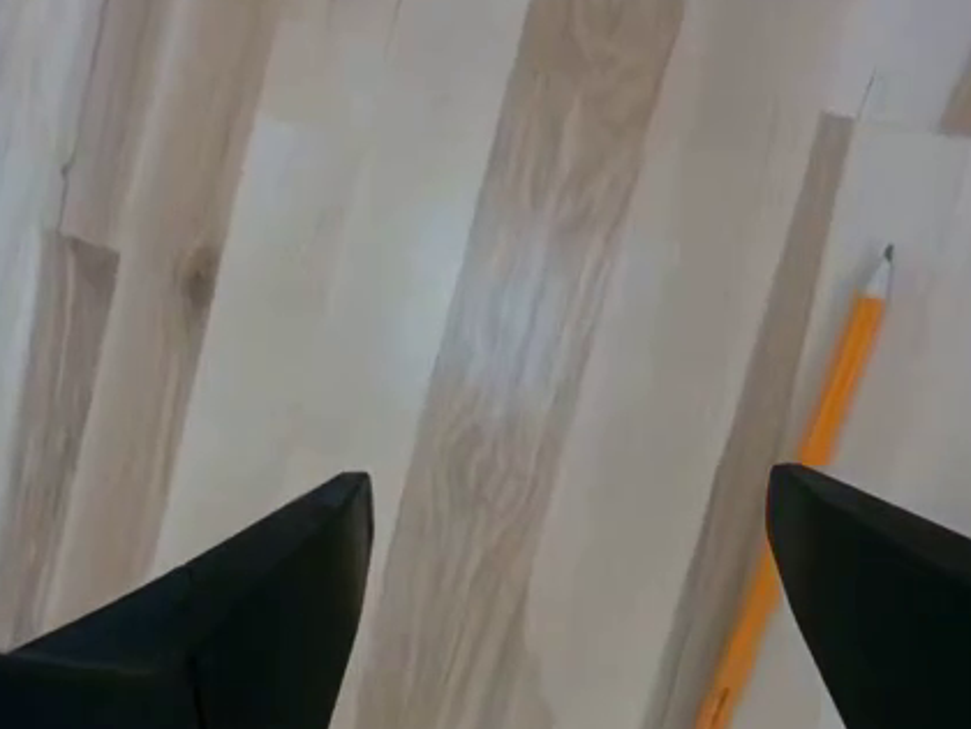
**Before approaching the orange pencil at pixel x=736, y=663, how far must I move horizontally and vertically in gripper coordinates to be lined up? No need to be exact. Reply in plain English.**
Move the gripper 2 inches to the right and 4 inches down.

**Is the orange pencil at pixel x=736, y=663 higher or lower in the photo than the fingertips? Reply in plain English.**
In the photo, the orange pencil at pixel x=736, y=663 appears lower than the fingertips.

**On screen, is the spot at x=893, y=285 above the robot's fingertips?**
Yes.

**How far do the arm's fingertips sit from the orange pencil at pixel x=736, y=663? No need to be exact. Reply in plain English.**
5 inches.

